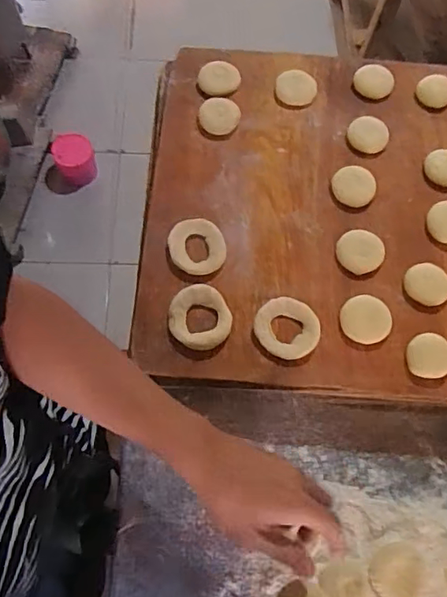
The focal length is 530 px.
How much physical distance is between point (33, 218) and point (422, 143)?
128.4 centimetres

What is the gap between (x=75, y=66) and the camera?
189.3 cm

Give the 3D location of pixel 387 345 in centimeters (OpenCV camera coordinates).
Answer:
(16.8, 4.8, 54.5)

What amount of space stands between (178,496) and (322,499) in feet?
0.504

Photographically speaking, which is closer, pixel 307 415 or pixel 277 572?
pixel 277 572

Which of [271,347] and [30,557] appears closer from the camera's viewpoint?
[30,557]

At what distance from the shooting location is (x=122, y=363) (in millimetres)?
469

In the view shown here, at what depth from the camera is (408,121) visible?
63.9cm

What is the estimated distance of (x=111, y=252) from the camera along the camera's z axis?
1616 millimetres

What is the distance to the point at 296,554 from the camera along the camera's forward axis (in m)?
0.438

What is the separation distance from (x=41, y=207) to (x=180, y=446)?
134.2 centimetres

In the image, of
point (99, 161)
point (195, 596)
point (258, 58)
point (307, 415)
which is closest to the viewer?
point (195, 596)

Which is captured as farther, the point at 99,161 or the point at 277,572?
the point at 99,161

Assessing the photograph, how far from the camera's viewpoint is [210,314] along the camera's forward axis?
54.7 centimetres

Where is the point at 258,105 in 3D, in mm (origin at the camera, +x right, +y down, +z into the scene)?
(43, -241, 652)

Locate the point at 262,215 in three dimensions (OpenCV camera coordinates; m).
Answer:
(0.044, -0.093, 0.592)

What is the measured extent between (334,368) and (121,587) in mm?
289

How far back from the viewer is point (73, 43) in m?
1.831

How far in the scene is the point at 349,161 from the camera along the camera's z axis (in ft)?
2.052

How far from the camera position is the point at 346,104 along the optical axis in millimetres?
647

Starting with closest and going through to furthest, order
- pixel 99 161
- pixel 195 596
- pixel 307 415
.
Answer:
pixel 195 596 < pixel 307 415 < pixel 99 161

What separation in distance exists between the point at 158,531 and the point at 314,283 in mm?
294

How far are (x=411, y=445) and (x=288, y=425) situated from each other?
0.131m
